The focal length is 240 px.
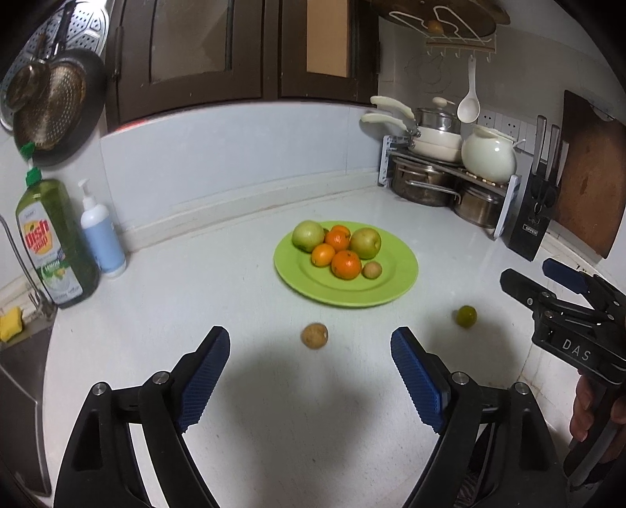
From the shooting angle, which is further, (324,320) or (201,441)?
(324,320)

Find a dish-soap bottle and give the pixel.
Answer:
[55, 242]

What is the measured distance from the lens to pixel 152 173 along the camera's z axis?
1.205 feet

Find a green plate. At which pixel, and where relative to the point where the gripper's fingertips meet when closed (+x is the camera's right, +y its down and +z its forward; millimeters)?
(395,281), offset (119, -12, 190)

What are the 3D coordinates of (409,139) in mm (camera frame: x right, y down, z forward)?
(285, -362, 580)

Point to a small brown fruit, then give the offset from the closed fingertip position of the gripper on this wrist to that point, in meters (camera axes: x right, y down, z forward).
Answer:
[372, 270], offset (0.087, -0.029, 0.198)

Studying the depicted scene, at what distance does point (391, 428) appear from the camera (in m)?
0.17

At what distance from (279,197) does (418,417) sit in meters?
0.52

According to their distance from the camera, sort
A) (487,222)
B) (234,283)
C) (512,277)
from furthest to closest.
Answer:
(487,222) > (234,283) > (512,277)

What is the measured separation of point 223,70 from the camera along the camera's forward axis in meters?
0.38

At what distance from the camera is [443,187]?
552 mm

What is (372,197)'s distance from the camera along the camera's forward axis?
634mm

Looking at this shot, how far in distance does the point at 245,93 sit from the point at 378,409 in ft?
2.05

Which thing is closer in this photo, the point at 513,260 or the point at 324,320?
the point at 324,320

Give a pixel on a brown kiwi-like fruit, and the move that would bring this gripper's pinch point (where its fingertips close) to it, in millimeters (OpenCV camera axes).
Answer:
[314, 335], offset (4, 36, 109)

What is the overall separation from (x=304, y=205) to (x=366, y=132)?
30.0 centimetres

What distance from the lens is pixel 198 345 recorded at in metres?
0.25

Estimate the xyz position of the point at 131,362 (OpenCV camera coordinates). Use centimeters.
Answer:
(-21.4, 11.6, 21.1)

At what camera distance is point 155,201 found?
15.74 inches

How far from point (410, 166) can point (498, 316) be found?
45.2cm

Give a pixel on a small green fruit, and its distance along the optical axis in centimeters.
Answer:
(466,315), 25.6 centimeters

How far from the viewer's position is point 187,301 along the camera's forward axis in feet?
0.99
